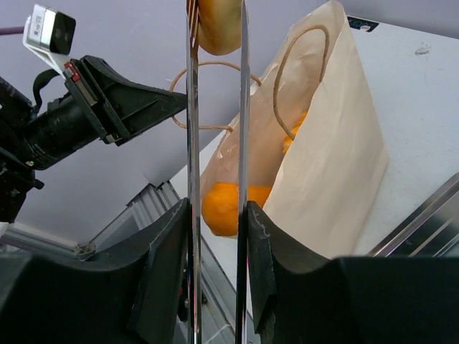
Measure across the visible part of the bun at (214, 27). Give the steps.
Real size ≈ 2.3 cm
Opposite edges: (199, 27), (240, 27)
Size in pixels = 240 - 199 = 41 px
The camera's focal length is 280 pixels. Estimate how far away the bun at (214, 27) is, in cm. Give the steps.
Depth = focal length * real size / size in pixels = 280 * 2.3 / 41 = 15.7 cm
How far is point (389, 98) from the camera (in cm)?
59.8
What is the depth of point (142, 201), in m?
0.831
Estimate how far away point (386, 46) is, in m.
0.668
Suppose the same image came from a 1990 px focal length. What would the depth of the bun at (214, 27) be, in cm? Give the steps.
Depth = focal length * real size / size in pixels = 1990 * 2.3 / 41 = 111.6 cm
